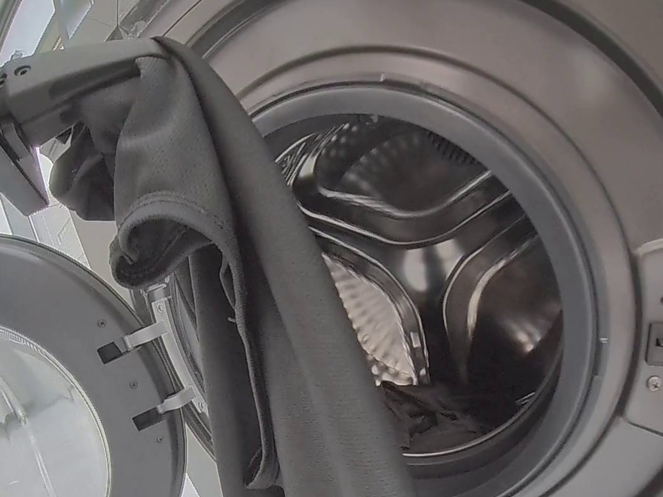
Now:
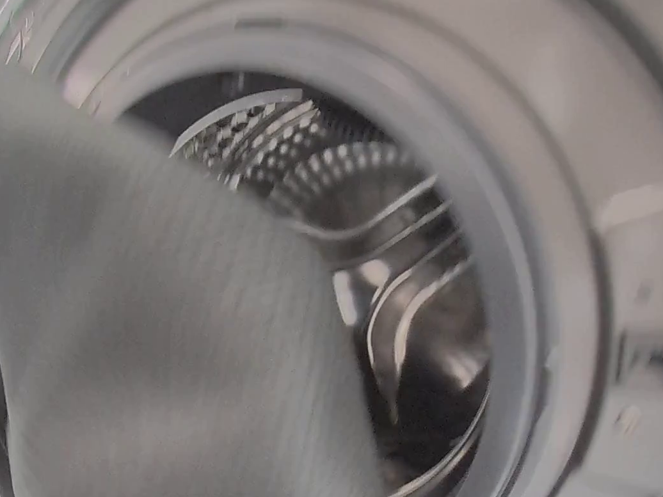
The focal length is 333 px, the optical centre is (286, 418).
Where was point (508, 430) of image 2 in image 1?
[573, 387]
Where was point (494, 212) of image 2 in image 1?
[570, 242]
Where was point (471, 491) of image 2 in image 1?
[546, 431]
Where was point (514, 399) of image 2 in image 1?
[577, 366]
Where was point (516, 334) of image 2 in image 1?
[580, 323]
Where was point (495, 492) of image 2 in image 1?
[563, 432]
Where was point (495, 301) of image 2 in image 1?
[568, 301]
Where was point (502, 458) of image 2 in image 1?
[568, 407]
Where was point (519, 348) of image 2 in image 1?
[582, 332]
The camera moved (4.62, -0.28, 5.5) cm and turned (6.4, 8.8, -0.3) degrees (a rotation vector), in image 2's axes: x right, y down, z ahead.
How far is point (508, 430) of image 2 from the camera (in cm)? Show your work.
Same point in image 1: (573, 387)
Lens distortion: too large to triangulate
Depth by eye ≈ 10.4 cm
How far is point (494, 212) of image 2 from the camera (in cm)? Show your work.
Same point in image 1: (570, 242)
Lens distortion: too large to triangulate
Depth by eye ≈ 7.9 cm
